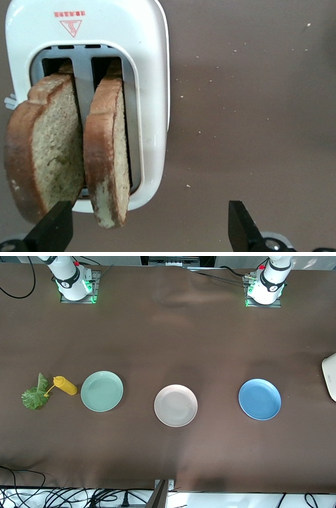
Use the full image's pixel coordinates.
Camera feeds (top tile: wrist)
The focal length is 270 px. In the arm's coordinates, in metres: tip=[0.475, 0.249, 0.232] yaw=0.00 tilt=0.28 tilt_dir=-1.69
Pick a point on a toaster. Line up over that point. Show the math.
Toaster: pixel (152, 35)
Where the gripper would land: (159, 143)
Gap right in the picture ≈ -0.002 m
Gap up in the picture ≈ 0.095 m
Picture right, in the arm's axes = (cos(yaw), sin(yaw)) = (cos(0.00), sin(0.00)) = (1.000, 0.000)
Picture up, in the arm's axes = (-sin(yaw), cos(yaw)) = (0.000, 1.000)
Move = gap right * picture right + gap up * picture up = -0.002 * (1.000, 0.000) + 0.095 * (0.000, 1.000) = (-0.002, 0.095) m
Target = tip + move = (0.475, 0.249) + (-0.002, 0.095) = (0.473, 0.344) m
Length of the move = sqrt((-0.002)^2 + 0.095^2) = 0.095 m
Already lined up (within 0.02 m)? 0.095 >= 0.02, so no
